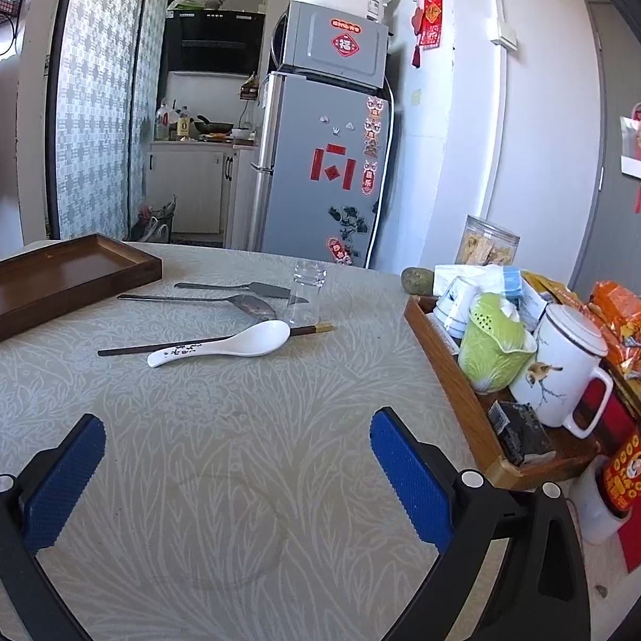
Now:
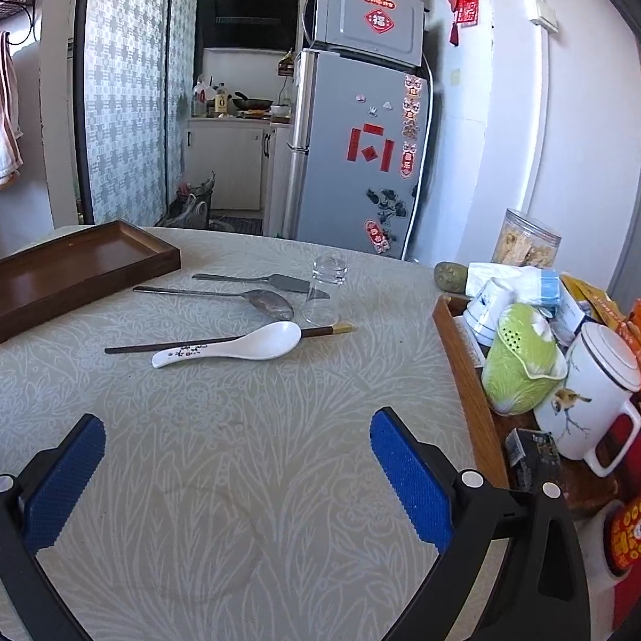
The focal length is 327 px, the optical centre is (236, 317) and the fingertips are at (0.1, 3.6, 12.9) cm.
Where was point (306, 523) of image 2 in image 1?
[323, 499]
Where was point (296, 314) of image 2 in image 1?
[279, 317]
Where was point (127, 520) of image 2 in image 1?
[145, 514]
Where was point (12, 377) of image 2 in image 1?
[2, 382]
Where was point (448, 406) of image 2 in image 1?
[431, 389]
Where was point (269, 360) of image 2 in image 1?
[261, 356]
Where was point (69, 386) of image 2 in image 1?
[64, 388]
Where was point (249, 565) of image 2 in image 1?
[277, 544]
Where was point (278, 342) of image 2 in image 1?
[269, 339]
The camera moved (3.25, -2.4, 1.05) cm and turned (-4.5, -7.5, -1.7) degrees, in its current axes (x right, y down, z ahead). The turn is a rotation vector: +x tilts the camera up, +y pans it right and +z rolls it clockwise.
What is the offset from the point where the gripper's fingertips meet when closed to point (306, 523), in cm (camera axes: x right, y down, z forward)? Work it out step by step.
In image 1: (323, 499)
Lens distortion: noticeable, but triangulation still works here
With the camera's turn undone = (323, 499) rotated by (4.5, 7.5, 1.7) degrees = (361, 477)
Shift in x = 361 - 306 = 55 px
Pixels from centre = 361 - 236 = 125 px
Depth = (focal length * move right - pixels from centre * move ahead) / shift = (327 * 3.25 - 125 * 1.05) / 55 = (1062.75 - 131.25) / 55 = 931.5 / 55 = 16.9 cm
Right of the camera ~ 4.3 cm
Down from the camera ~ 12.7 cm
From the fingertips = (right, down, depth) - fingertips = (4.3, 12.7, 16.9) - (0.1, 3.6, 12.9) = (4.2, 9.1, 4.0) cm
Between the fingers? no
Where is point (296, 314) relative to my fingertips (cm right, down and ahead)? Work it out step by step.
In image 1: (279, 317)
Lens distortion: small
With the camera's turn undone = (279, 317) rotated by (4.5, 7.5, 1.7) degrees = (324, 293)
Shift in x = 324 - 296 = 28 px
Pixels from centre = 324 - 236 = 88 px
Depth = (focal length * move right - pixels from centre * move ahead) / shift = (327 * 3.25 - 88 * 1.05) / 28 = (1062.75 - 92.4) / 28 = 970.35 / 28 = 34.7 cm
Right of the camera = (x - centre x) * depth / focal length = (296 - 236) * 34.7 / 327 = 6.4 cm
Down from the camera = (y - centre y) * depth / focal length = (314 - 317) * 34.7 / 327 = -0.3 cm
From the fingertips = (right, down, depth) - fingertips = (6.4, -0.3, 34.7) - (0.1, 3.6, 12.9) = (6.3, -3.9, 21.8) cm
Between the fingers? no
